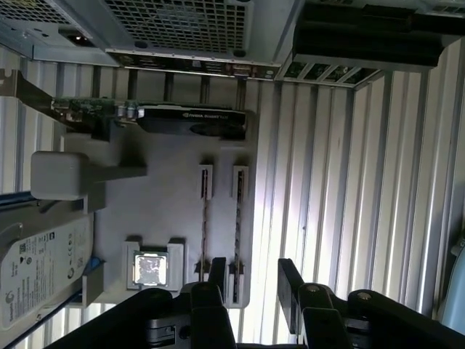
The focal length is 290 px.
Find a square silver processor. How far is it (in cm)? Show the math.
Location: (150, 265)
Endpoints: (134, 269), (167, 269)
Span in pixels = 167 - 134 = 33 px
Real span ≈ 3.5 cm
Depth = focal length · real span / span in pixels = 290 · 3.5 / 33 = 30.8 cm
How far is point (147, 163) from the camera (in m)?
0.304
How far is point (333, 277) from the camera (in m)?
0.323
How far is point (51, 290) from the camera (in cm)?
23.9
